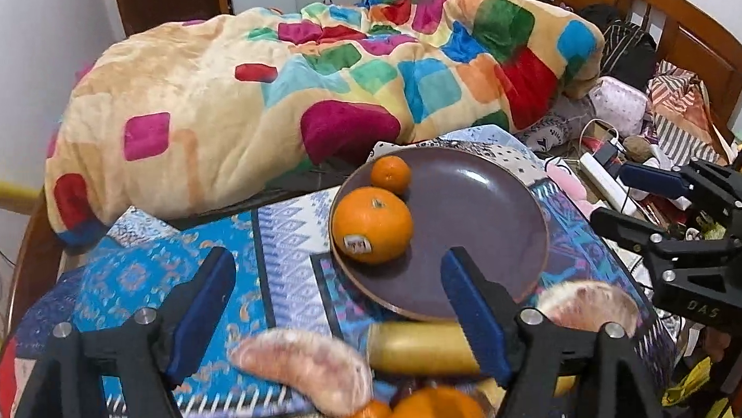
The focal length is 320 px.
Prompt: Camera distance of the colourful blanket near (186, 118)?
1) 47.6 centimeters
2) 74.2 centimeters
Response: 1)

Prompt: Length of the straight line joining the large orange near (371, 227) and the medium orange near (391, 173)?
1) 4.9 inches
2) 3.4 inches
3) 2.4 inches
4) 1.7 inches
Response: 2)

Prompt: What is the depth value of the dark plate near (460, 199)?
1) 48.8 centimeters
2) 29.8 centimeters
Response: 2)

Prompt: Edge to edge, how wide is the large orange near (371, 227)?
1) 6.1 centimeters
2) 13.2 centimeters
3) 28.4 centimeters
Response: 1)

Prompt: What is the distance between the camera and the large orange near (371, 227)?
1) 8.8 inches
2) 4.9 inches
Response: 1)

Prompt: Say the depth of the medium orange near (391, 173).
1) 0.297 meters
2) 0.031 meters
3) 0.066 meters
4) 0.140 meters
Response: 1)

